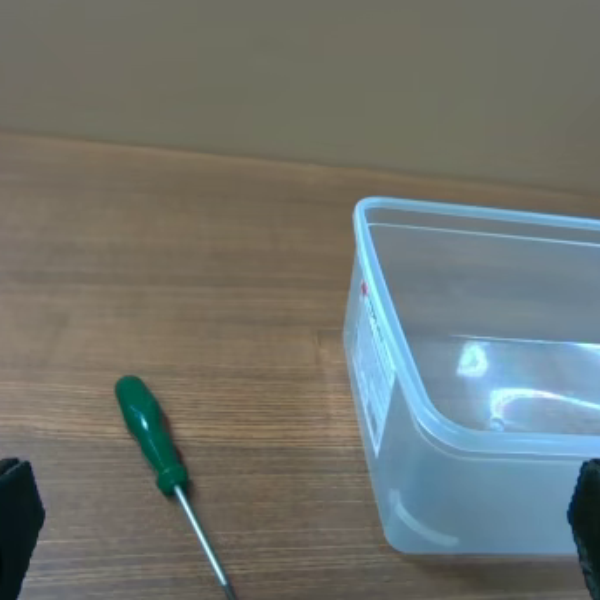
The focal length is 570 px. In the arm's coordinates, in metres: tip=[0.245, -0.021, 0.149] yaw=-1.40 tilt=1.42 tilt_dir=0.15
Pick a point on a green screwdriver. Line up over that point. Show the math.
Green screwdriver: pixel (143, 417)
Spot straight below the gripper: below the picture
Offset right in the picture ≈ -0.062 m
Offset up in the picture ≈ 0.137 m
Picture right, in the arm's axes = (cos(yaw), sin(yaw)) = (cos(-1.40), sin(-1.40)) = (0.170, -0.985)
Picture up, in the arm's axes = (-sin(yaw), cos(yaw)) = (0.985, 0.170)
Move = offset right × picture right + offset up × picture up = -0.062 × (0.170, -0.985) + 0.137 × (0.985, 0.170) = (0.124, 0.084) m
Goal = tip + move = (0.245, -0.021) + (0.124, 0.084) = (0.369, 0.063) m
Length of the move = √(0.124² + 0.084²) = 0.150 m
Lined up already (within 0.02 m)? 0.150 ≥ 0.02, so no
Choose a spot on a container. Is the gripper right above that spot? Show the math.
Container: pixel (562, 340)
Spot straight below the gripper: below the picture
Offset right in the picture ≈ 0.206 m
Offset up in the picture ≈ 0.251 m
Picture right, in the arm's axes = (cos(yaw), sin(yaw)) = (cos(-1.40), sin(-1.40)) = (0.170, -0.985)
Picture up, in the arm's axes = (-sin(yaw), cos(yaw)) = (0.985, 0.170)
Move = offset right × picture right + offset up × picture up = 0.206 × (0.170, -0.985) + 0.251 × (0.985, 0.170) = (0.282, -0.160) m
Goal = tip + move = (0.245, -0.021) + (0.282, -0.160) = (0.527, -0.181) m
Length of the move = √(0.282² + (-0.160)²) = 0.324 m
Lined up (within 0.02 m)? 0.324 ≥ 0.02, so no
